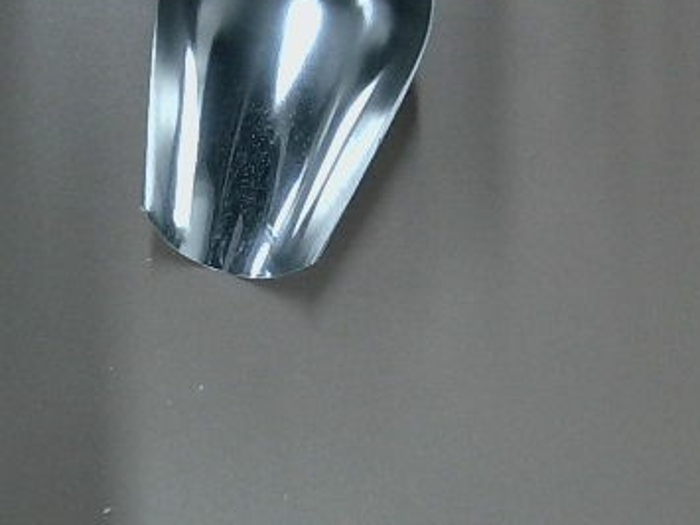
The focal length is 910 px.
* **estimated depth of the surface at (419, 54) (inches):** 13.0
* **the surface at (452, 196) depth (inches):** 14.3
* **the metal scoop at pixel (284, 64) depth value (inches):** 13.1
